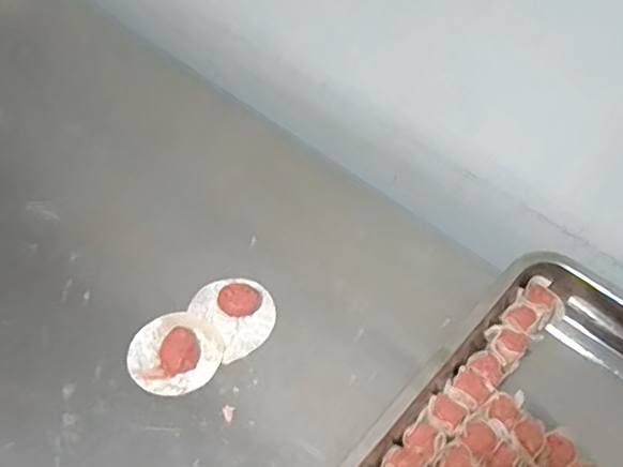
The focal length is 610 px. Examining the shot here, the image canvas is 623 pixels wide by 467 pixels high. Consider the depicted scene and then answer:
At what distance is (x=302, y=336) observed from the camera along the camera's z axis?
0.571 m

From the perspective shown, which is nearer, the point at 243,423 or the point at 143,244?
the point at 243,423

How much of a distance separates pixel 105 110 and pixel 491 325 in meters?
0.552

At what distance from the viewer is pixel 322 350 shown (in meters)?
0.563

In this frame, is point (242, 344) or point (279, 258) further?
point (279, 258)

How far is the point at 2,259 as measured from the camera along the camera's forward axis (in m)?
0.620

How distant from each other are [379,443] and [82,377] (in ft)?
0.891

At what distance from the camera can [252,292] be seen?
23.04 inches

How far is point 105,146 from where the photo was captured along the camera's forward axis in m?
0.777

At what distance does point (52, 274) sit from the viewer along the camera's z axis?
612 millimetres

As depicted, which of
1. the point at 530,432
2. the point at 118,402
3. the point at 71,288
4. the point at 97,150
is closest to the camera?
the point at 530,432

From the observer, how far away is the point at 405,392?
0.497 metres

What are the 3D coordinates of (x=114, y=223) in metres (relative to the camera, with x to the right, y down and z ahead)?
(-0.211, -0.011, 0.647)

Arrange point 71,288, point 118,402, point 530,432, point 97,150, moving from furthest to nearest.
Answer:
point 97,150
point 71,288
point 118,402
point 530,432

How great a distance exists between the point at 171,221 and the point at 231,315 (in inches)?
5.32

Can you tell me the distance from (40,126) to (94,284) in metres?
0.262

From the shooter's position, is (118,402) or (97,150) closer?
(118,402)

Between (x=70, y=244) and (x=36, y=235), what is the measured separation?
3.8 centimetres

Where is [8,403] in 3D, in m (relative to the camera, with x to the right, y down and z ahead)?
(-0.268, 0.150, 0.535)

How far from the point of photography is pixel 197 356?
552mm

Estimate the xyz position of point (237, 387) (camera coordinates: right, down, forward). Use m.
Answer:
(-0.066, 0.137, 0.540)

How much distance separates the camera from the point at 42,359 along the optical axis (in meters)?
0.561

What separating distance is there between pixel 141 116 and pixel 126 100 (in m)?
0.031
